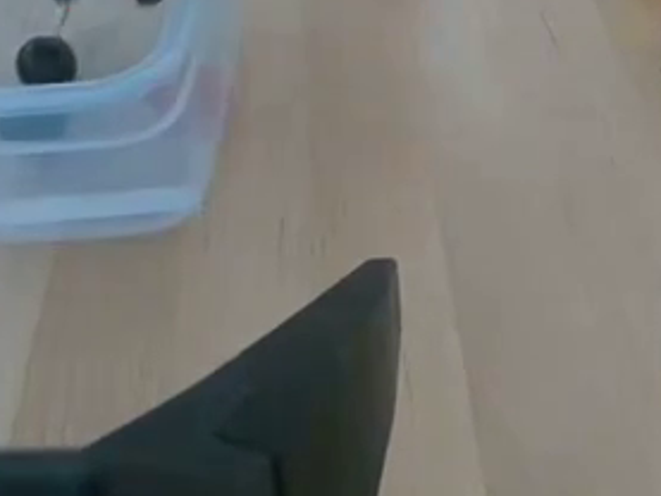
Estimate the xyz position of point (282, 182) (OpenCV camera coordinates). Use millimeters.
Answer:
(-17, -25, 292)

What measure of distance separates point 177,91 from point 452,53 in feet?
0.442

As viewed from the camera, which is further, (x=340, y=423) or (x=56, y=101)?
(x=56, y=101)

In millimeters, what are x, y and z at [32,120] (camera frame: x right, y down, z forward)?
(-85, -38, 238)

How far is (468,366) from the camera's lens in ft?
0.767

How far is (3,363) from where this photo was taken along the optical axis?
0.263m

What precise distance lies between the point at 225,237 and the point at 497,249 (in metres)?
0.095

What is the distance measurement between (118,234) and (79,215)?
0.014 m

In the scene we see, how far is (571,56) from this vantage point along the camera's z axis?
1.039 feet

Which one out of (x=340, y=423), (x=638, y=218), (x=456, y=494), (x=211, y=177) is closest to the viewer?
(x=340, y=423)

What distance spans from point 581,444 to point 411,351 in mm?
57

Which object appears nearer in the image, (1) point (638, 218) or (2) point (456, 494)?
(2) point (456, 494)

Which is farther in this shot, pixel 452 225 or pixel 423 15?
pixel 423 15

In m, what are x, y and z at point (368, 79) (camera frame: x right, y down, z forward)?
(0.016, -0.071, 0.322)

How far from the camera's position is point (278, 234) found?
278 mm

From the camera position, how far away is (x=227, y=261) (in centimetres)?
27.4

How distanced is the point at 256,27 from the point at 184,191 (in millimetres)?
111

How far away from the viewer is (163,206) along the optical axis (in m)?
0.284

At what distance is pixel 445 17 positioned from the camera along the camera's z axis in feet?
1.127

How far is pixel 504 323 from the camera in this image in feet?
0.790

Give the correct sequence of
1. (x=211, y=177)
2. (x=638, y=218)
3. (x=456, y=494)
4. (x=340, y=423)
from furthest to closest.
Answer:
(x=211, y=177), (x=638, y=218), (x=456, y=494), (x=340, y=423)

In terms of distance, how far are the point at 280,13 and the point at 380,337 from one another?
291 mm

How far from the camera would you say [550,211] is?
26.7 centimetres
